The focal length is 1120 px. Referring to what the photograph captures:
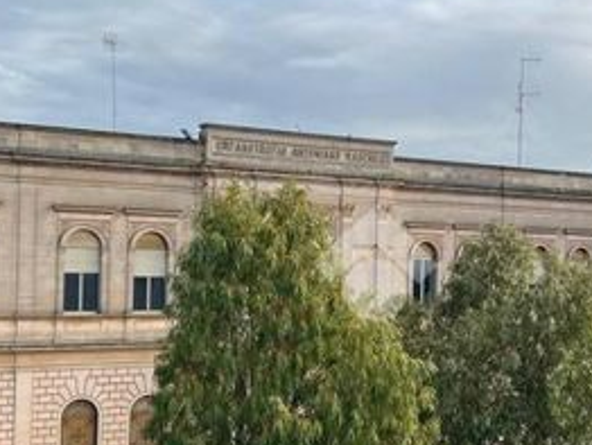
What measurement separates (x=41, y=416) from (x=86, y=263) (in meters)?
4.07

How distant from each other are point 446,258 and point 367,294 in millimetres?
23588

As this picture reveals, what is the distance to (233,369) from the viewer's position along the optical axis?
405 inches

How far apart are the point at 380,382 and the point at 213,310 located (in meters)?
1.72

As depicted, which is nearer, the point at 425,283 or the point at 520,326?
the point at 520,326

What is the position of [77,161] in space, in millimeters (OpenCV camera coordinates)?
(-5511, -1533, 28916)

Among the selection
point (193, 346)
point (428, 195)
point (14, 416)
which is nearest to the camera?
point (193, 346)

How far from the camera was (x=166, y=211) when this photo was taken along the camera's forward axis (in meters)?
30.3

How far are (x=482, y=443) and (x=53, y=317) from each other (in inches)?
726

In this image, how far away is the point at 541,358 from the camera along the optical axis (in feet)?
39.7

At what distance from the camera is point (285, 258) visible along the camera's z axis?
10.6 meters

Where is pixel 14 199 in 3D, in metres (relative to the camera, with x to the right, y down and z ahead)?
(-6.94, -0.54, 28.28)

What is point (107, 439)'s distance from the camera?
29.6m

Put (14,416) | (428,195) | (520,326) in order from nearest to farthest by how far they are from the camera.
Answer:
(520,326)
(14,416)
(428,195)

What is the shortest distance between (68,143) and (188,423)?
19.8 metres

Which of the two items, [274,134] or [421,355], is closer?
[421,355]

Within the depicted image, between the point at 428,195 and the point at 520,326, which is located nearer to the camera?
the point at 520,326

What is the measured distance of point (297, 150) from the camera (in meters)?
31.6

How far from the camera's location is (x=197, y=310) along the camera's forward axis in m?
10.5

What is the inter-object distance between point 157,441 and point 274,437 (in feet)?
3.86

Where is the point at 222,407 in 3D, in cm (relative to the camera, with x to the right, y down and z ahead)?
(-67, 170, 1024)

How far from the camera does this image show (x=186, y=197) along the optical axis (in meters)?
30.6

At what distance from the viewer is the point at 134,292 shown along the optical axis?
30177 millimetres
